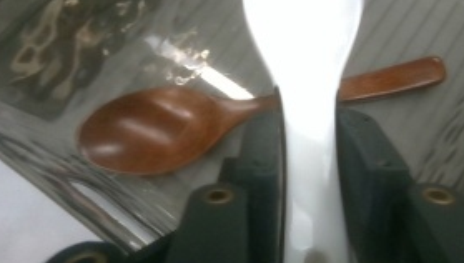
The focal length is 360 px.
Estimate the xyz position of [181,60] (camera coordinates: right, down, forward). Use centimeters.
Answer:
(-2.6, -3.8, 19.9)

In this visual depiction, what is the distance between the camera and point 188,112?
175 mm

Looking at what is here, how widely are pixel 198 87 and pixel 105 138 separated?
5.3 cm

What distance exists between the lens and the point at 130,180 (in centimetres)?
18.4

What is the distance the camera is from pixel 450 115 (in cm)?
17.9

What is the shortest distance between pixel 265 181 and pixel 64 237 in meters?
0.147

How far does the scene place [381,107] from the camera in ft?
0.601

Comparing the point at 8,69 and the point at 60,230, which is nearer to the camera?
the point at 8,69

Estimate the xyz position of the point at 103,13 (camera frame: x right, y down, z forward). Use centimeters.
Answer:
(-5.8, -5.4, 17.0)

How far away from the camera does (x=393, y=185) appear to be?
6.8 centimetres

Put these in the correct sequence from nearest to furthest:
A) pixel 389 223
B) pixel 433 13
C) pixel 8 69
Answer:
pixel 389 223
pixel 8 69
pixel 433 13

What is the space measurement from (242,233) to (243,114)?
4.68 inches

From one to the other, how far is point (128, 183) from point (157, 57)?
6.8cm

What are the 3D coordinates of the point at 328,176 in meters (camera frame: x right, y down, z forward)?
(0.024, 0.011, 0.088)

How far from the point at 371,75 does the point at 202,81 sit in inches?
3.53

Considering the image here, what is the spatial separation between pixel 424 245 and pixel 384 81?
14.0 cm

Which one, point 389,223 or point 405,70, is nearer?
point 389,223

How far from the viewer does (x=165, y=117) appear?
0.173 metres

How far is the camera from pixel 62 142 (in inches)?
7.71

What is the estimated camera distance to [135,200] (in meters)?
0.181

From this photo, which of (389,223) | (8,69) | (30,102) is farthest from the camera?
(30,102)

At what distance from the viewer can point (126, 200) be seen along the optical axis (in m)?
0.177

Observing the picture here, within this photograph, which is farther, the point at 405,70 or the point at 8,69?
the point at 405,70
